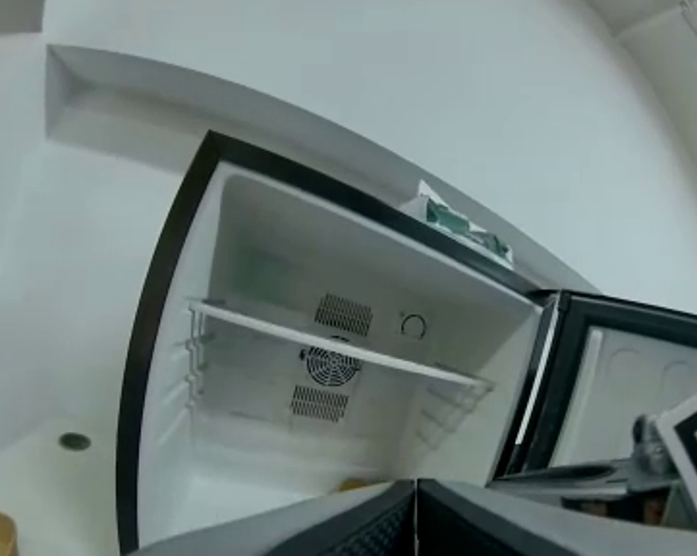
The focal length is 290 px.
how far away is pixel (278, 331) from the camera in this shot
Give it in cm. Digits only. 27.9
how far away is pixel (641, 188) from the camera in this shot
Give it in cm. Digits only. 87.1
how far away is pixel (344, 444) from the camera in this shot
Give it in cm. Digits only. 44.6
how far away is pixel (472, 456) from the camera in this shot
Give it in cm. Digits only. 31.1
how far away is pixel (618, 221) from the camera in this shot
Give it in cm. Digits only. 78.1
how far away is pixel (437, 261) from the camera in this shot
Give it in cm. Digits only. 28.6
